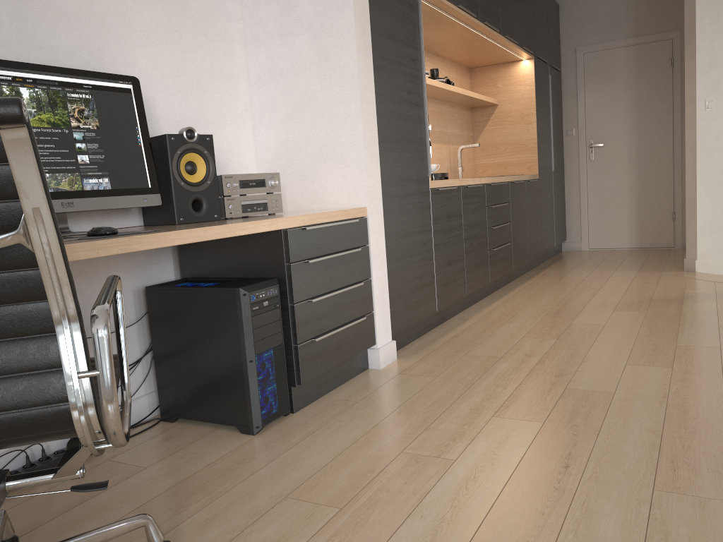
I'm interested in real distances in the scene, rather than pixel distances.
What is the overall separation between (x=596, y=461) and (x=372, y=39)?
2.02 m

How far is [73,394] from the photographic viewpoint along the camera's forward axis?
104cm

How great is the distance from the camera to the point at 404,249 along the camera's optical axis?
124 inches

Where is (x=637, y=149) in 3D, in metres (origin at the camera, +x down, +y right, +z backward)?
(-1.24, 2.82, -6.40)

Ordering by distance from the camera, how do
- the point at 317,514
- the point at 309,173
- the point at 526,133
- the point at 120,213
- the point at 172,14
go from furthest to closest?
the point at 526,133 → the point at 309,173 → the point at 172,14 → the point at 120,213 → the point at 317,514

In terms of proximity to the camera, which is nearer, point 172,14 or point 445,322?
point 172,14

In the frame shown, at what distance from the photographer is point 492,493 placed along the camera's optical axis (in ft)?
5.47

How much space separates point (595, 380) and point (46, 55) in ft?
7.68

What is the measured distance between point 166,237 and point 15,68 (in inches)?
28.1

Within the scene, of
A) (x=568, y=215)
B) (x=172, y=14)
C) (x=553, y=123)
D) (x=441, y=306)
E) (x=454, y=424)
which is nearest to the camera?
(x=454, y=424)

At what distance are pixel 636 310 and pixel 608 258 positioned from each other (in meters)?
2.45

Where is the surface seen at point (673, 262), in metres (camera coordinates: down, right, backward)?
(-0.07, 2.71, -5.44)

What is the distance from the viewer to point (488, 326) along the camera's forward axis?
3.58 metres

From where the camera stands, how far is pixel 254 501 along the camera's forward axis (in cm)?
172

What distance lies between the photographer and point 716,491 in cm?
159

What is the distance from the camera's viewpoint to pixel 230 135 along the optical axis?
2.90 metres

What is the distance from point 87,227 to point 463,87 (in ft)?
13.9

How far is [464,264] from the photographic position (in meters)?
3.96

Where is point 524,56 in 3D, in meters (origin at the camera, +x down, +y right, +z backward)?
(-1.87, 1.42, -5.45)

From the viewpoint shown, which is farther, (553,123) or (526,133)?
(553,123)

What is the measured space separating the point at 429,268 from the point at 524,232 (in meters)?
2.11

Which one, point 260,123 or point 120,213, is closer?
point 120,213

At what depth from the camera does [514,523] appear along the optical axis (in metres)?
1.52
